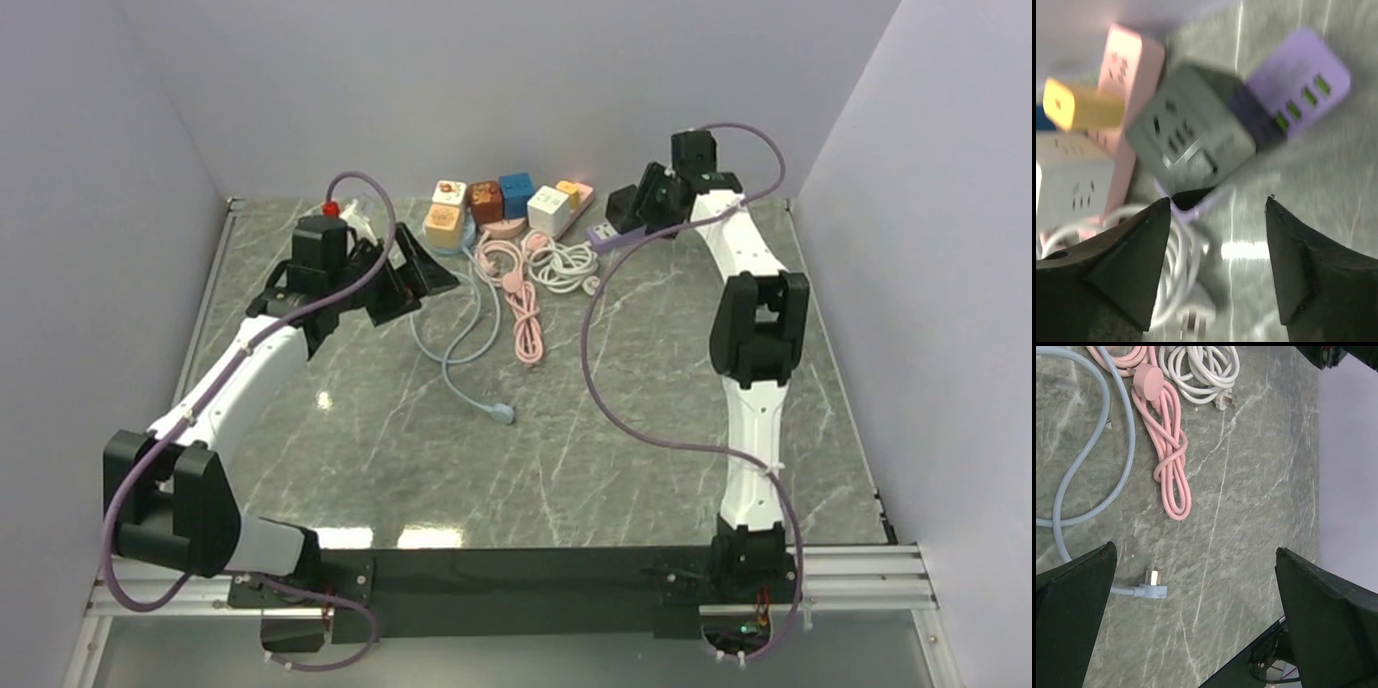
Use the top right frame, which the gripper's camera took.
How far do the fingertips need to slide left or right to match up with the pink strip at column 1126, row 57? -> 7.5 cm to the left
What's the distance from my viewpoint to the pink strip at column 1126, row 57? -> 22.0 cm
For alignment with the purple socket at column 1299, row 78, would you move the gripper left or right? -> Right
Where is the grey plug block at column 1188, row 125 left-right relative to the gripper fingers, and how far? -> 1.3 cm to the left
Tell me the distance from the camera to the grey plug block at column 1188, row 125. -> 13.6 cm
